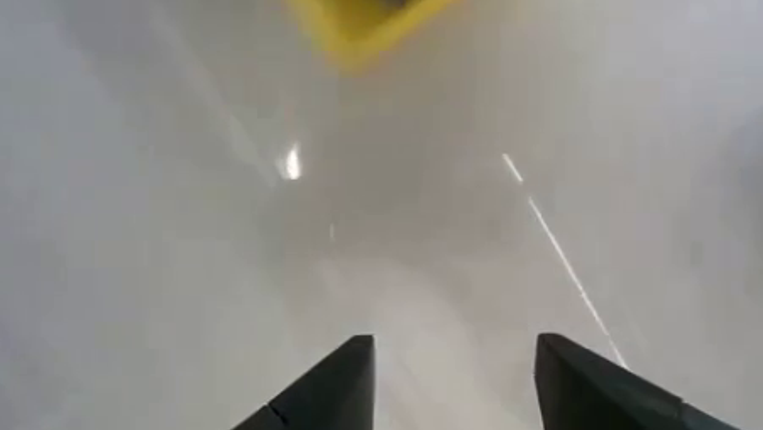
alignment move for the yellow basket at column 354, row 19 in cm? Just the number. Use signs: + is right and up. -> (-3.4, +7.2)
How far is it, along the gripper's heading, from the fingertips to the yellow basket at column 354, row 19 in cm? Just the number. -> 13.4
